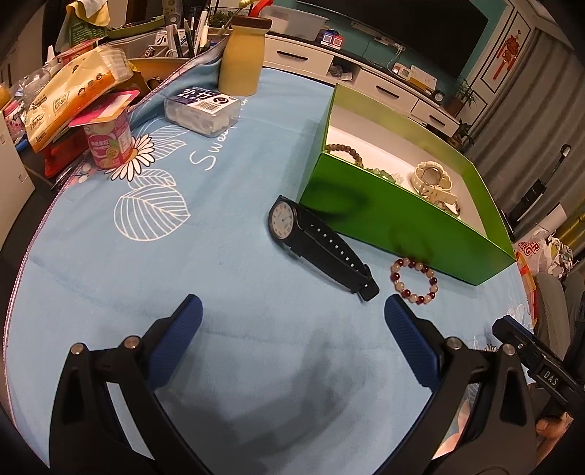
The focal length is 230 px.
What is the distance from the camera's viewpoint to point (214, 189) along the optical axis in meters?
0.194

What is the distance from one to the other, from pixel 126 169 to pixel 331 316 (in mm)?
235

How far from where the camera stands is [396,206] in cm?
16.3

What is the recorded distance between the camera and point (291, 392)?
12.1cm

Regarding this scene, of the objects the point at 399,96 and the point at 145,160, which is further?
the point at 399,96

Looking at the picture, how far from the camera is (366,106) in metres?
0.278

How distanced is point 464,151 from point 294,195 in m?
3.000

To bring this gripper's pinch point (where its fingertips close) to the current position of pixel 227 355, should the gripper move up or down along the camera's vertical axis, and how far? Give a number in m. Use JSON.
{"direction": "down", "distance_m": 0.046}

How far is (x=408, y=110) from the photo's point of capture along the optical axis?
1.621 m

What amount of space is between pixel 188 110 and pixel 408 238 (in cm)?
27.2

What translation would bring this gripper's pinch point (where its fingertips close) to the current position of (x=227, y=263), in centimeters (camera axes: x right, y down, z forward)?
(-4.7, -1.1, 3.0)

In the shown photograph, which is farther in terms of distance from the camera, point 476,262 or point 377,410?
point 476,262

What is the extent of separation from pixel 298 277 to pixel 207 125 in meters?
0.193

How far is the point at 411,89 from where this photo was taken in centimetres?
144.6

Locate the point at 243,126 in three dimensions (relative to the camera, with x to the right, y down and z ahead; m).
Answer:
(-0.063, -0.134, 0.261)

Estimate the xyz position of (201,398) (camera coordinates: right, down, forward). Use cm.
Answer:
(-5.7, 10.5, 10.3)

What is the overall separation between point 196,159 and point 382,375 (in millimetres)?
262

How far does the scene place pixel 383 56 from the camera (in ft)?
4.766

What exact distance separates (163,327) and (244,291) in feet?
0.265

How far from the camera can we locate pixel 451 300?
202 mm

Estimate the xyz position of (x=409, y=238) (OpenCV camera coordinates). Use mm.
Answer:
(109, 7, 188)

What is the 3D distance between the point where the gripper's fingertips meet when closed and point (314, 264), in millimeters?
45

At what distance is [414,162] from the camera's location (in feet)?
1.078

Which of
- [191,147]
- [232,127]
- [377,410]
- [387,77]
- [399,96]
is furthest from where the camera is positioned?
[399,96]

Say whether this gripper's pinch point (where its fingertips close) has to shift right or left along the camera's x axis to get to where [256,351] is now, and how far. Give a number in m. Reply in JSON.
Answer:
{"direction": "left", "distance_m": 0.023}

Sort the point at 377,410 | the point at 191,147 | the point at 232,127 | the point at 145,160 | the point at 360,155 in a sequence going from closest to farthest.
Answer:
the point at 377,410 → the point at 145,160 → the point at 191,147 → the point at 232,127 → the point at 360,155

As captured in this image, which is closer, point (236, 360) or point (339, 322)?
point (236, 360)
